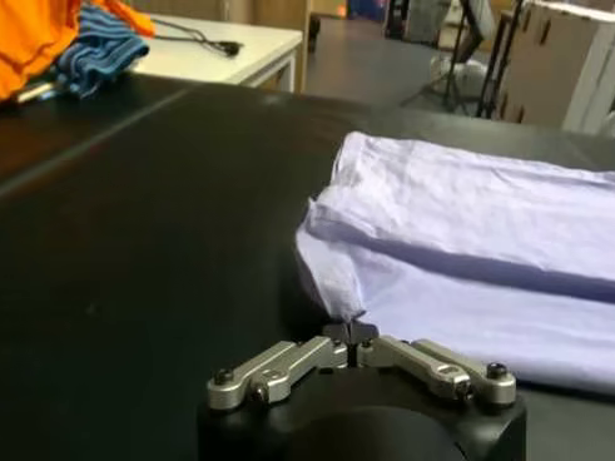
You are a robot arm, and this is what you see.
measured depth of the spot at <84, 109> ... 0.505 meters
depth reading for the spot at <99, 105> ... 0.519 meters
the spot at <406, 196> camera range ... 0.343 meters
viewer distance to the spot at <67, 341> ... 0.216 meters
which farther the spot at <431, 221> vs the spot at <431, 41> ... the spot at <431, 41>
